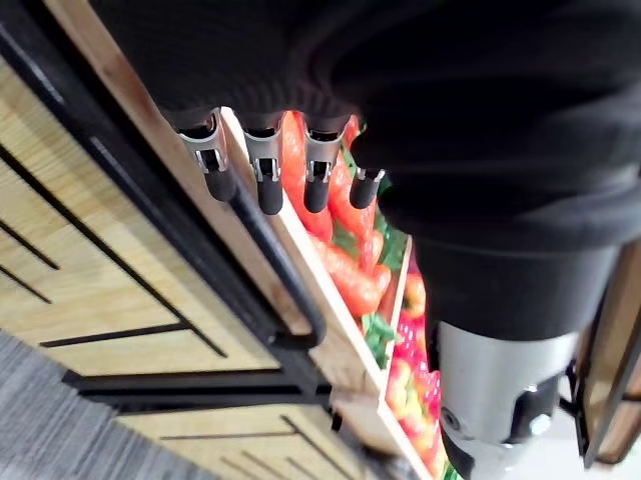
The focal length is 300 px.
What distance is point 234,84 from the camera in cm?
7.3

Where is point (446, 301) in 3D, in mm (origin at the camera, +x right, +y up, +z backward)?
(35, -15, -90)

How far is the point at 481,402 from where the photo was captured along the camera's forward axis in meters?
0.115

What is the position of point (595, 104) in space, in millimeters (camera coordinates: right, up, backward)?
(41, 23, -47)

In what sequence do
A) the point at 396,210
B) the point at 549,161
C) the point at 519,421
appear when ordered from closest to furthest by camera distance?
the point at 549,161 → the point at 396,210 → the point at 519,421

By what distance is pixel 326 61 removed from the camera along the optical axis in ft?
0.197

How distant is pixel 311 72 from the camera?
64 millimetres

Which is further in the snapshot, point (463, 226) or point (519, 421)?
point (519, 421)

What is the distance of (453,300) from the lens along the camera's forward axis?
8.7 centimetres

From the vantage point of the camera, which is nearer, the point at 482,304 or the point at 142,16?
the point at 142,16

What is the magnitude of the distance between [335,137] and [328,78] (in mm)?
68

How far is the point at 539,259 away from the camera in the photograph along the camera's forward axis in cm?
6.5

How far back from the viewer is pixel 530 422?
4.31 inches

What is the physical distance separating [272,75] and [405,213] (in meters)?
0.044

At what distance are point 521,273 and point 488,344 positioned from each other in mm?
36

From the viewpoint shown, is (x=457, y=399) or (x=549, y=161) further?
(x=457, y=399)

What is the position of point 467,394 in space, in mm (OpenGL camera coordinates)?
(53, -55, -116)

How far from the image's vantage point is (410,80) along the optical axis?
55 millimetres

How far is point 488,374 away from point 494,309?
0.110 feet

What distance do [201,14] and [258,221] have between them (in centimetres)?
13.5

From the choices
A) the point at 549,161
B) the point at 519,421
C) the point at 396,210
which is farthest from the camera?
the point at 519,421

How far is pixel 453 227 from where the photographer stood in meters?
0.067
